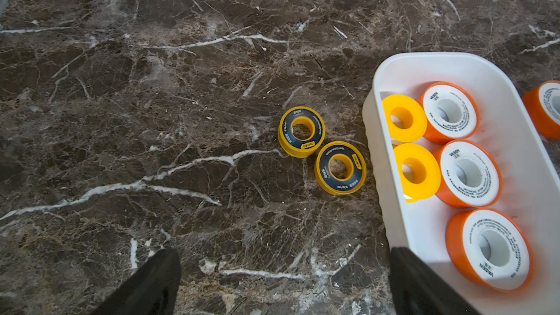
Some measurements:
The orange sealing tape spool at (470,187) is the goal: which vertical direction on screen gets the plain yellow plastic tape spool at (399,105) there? down
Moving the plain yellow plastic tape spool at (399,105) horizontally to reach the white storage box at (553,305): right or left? right
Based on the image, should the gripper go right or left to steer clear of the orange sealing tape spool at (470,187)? left
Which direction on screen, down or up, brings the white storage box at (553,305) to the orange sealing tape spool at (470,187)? up
